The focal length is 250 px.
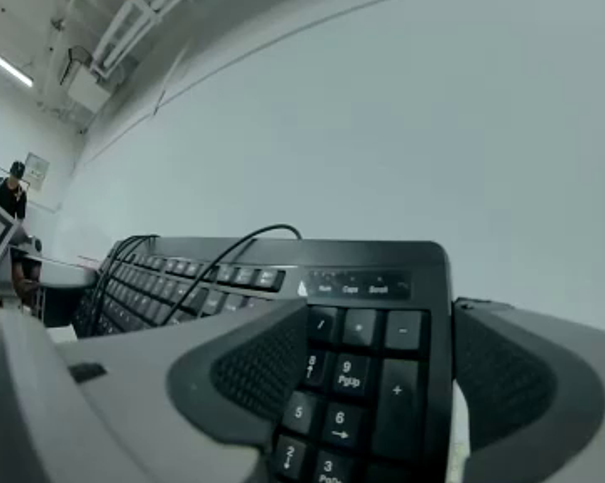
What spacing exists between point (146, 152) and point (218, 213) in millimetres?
1021

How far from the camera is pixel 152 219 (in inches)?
43.55

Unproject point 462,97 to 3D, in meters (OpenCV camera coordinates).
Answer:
(0.327, -0.297, 0.398)

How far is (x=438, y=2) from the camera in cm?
46.7

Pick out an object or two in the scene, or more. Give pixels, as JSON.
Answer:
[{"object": "distant person", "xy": [5, 191]}]

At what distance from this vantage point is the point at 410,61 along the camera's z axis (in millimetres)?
493

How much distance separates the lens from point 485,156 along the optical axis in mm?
360

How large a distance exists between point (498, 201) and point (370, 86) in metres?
0.439

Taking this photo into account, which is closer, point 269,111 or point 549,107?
point 549,107

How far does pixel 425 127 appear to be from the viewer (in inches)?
17.42

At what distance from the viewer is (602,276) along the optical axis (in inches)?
8.69

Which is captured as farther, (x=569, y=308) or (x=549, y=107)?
(x=549, y=107)

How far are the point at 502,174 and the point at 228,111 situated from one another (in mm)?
989

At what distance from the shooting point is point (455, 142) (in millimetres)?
398

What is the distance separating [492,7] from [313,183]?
71.1cm

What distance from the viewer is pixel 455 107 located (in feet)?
1.330

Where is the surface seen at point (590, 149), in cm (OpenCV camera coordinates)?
(48.9, -13.1, 23.2)

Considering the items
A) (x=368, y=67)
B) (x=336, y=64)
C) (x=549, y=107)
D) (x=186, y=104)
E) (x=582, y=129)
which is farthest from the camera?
(x=186, y=104)
